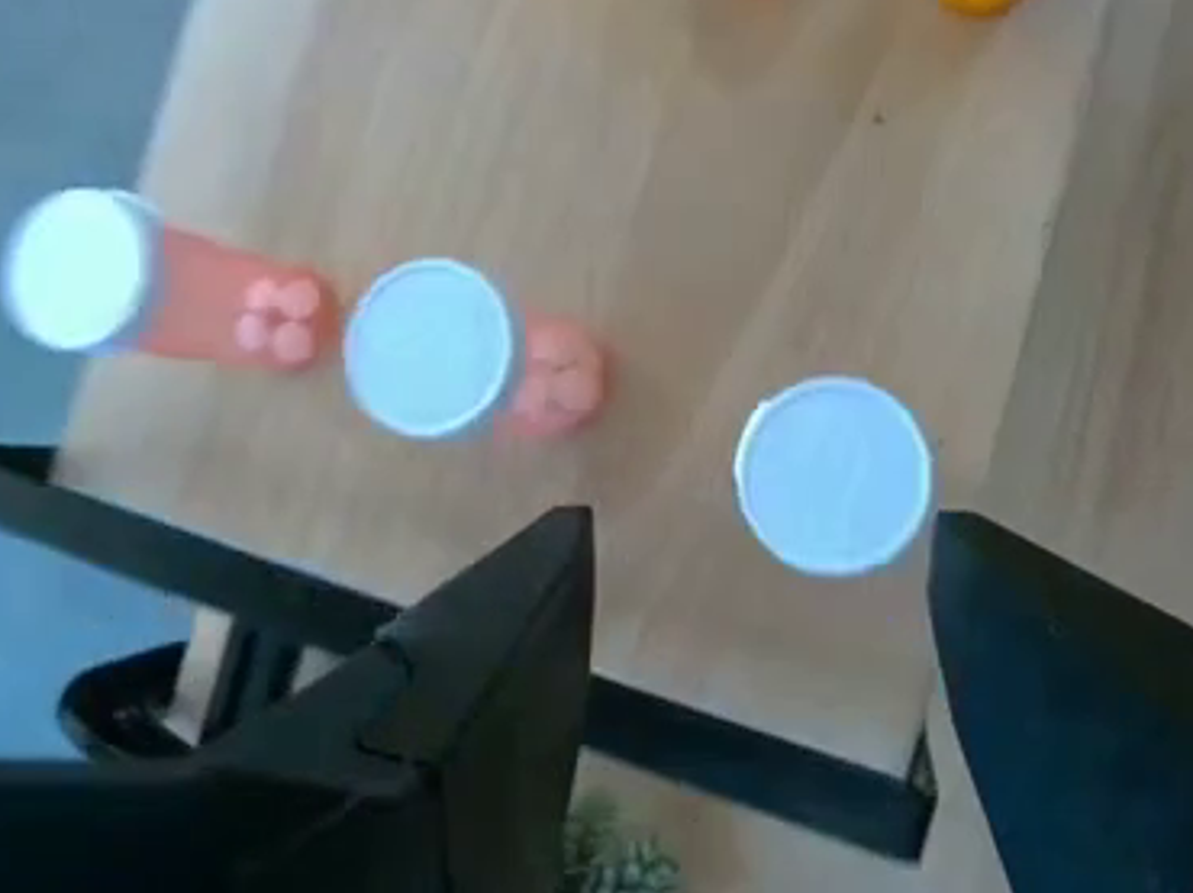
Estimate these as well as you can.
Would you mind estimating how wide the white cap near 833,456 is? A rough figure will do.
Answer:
roughly 26 mm
